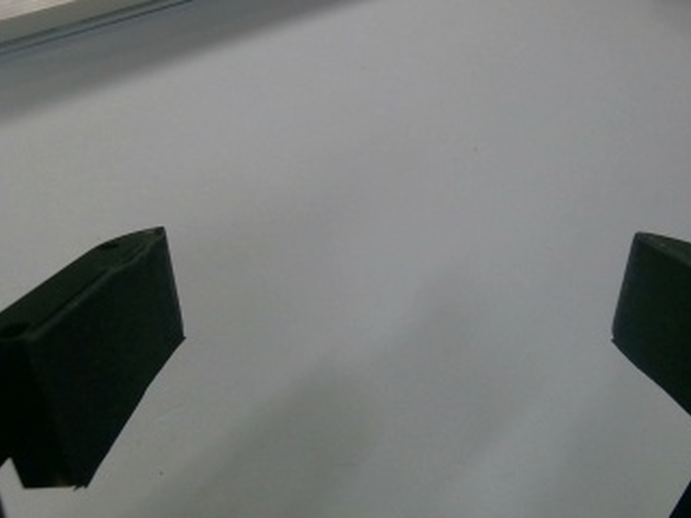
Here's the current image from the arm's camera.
Question: Which is further off, point (126, 400) or point (391, 344)?
Answer: point (391, 344)

Question: Does point (204, 104) appear closer to the camera than point (128, 456) in this picture? Answer yes or no.
Answer: no

Question: How far does the camera sit from point (558, 458)?
Answer: 0.136m

Question: Is point (234, 301) nearer than 0.09m to the camera or not? Answer yes or no.
Answer: no

Question: distance from camera to point (258, 63)?
Answer: 0.233m

Question: how far between point (126, 400) and point (204, 104)
Answer: 0.164m

